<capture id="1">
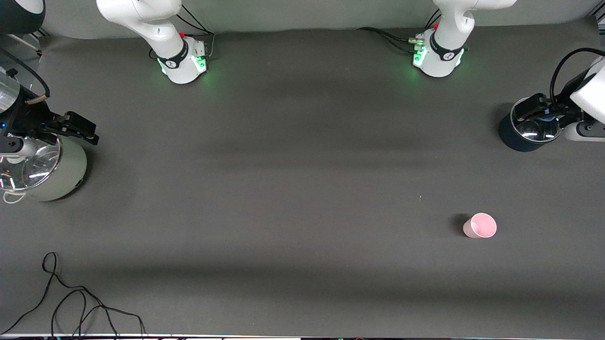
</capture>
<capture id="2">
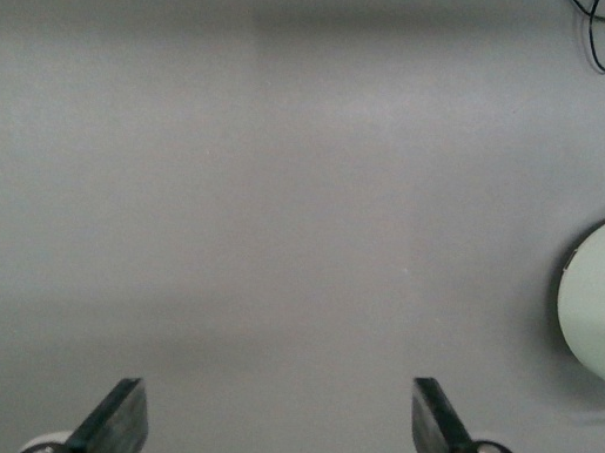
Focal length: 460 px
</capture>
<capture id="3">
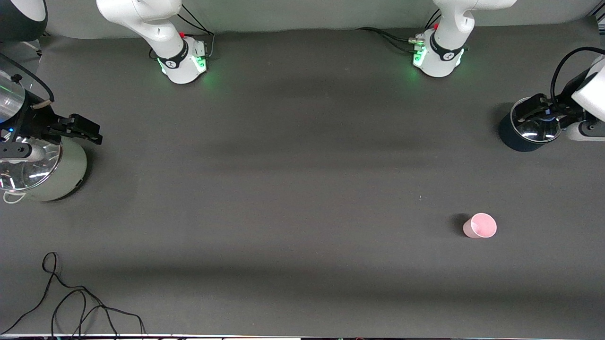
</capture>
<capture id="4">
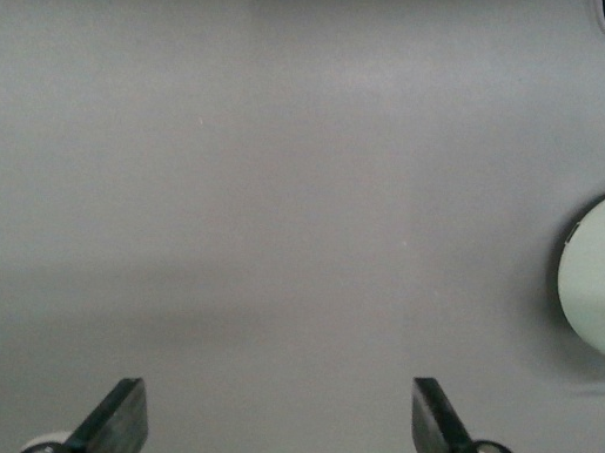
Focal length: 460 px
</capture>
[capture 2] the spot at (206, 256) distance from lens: 0.620 meters
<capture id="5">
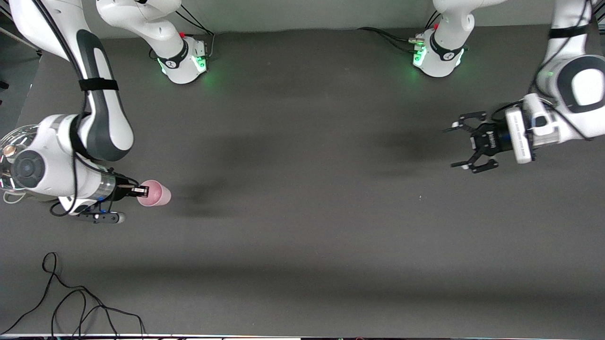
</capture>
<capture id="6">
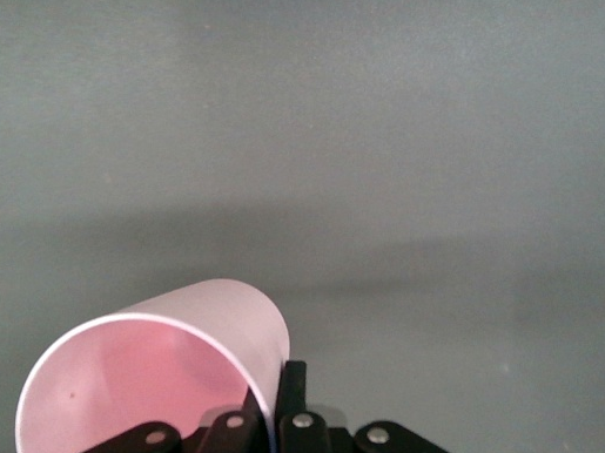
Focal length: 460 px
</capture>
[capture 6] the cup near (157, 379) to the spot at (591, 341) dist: 0.298 meters
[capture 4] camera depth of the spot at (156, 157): 0.582 meters
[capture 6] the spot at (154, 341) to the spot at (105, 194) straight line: 0.143 meters
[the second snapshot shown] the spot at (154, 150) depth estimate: 0.600 meters
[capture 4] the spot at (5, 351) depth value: 0.630 meters
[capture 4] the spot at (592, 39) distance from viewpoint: 0.567 meters
